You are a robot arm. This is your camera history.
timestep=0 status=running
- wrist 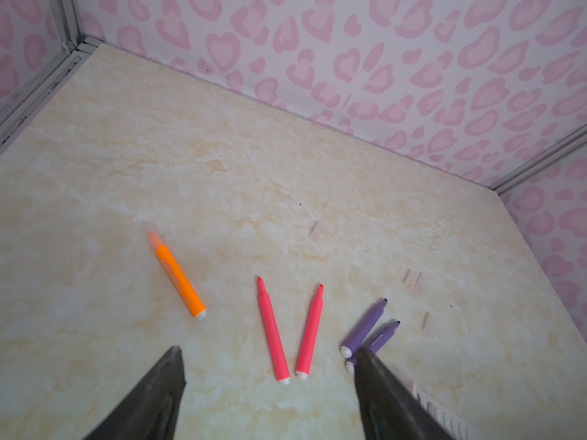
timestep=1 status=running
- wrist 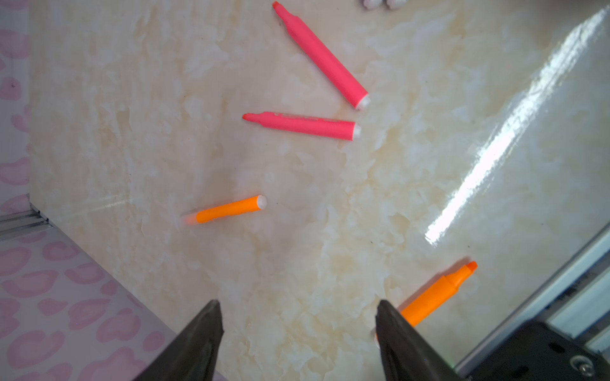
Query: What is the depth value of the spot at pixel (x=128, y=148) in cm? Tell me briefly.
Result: It's roughly 30.6 cm from the lens.
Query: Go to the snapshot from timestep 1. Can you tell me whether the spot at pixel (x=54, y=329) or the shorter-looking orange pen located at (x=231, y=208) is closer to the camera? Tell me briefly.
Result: The shorter-looking orange pen located at (x=231, y=208), by the look of it.
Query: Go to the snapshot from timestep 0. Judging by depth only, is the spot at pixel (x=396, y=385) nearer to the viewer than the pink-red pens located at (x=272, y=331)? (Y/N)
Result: Y.
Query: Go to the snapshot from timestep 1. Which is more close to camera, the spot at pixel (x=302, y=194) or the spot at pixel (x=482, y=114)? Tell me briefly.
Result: The spot at pixel (x=482, y=114) is the nearer one.
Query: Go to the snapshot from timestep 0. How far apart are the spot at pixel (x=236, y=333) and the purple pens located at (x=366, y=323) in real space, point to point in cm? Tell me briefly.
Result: Somewhere around 19.1 cm.
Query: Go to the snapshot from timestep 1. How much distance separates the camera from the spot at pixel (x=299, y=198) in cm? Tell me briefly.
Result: Its depth is about 23.3 cm.
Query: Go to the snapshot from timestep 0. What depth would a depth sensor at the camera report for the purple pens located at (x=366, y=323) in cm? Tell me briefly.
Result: Close to 37.1 cm.
